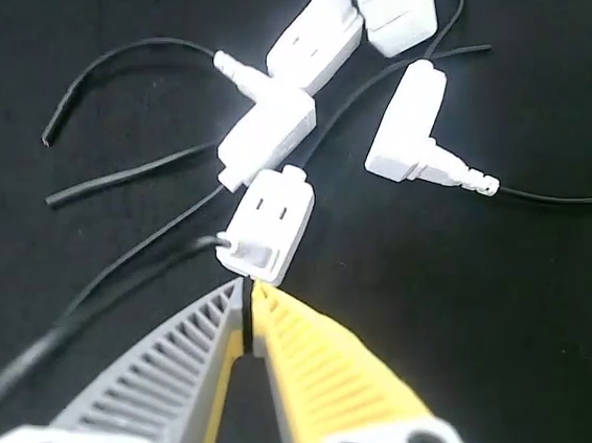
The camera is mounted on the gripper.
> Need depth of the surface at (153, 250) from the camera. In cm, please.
22.7 centimetres.
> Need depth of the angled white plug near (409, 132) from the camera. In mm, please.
213 millimetres, roughly.
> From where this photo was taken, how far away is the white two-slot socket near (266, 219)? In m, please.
Close to 0.208 metres.
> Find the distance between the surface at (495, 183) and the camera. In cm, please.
Somewhere near 22.1 centimetres.
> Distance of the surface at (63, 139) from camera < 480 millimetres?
yes
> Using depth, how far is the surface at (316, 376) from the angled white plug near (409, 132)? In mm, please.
The distance is about 145 millimetres.
